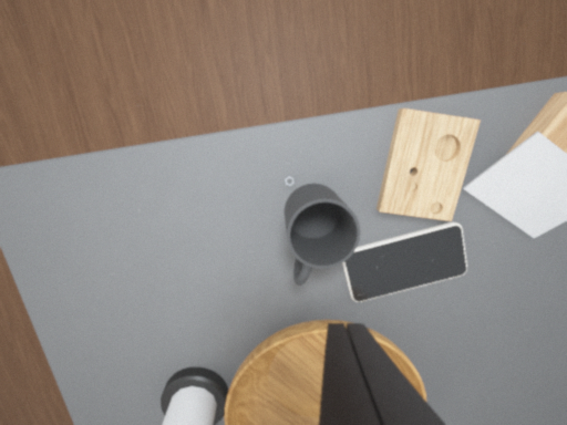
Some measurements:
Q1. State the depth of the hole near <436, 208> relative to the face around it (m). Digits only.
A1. 0.007

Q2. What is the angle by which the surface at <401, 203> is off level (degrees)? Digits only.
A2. 0

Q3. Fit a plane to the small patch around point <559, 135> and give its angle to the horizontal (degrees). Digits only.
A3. 0

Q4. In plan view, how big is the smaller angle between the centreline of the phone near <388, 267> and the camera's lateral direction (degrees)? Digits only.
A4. 15

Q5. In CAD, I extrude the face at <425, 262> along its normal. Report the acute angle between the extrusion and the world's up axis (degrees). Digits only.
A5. 0

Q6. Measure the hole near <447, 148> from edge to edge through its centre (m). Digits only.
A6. 0.030

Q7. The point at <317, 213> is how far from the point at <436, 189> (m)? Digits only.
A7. 0.140

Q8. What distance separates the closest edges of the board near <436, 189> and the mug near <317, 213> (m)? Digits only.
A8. 0.042

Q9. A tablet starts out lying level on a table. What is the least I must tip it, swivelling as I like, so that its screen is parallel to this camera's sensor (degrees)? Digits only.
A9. 15

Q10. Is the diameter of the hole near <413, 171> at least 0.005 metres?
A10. yes

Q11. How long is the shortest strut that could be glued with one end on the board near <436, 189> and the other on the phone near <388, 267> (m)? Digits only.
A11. 0.006

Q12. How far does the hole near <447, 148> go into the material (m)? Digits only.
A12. 0.009

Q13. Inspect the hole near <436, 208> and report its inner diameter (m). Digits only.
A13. 0.015

